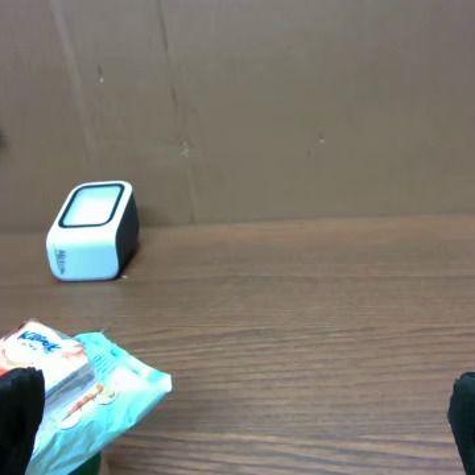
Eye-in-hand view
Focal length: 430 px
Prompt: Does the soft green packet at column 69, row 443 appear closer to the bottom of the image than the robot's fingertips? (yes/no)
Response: Yes.

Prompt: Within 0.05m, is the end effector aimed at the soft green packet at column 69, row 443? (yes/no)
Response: No.

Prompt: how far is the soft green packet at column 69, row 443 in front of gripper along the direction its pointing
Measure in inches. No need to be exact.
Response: 2in.

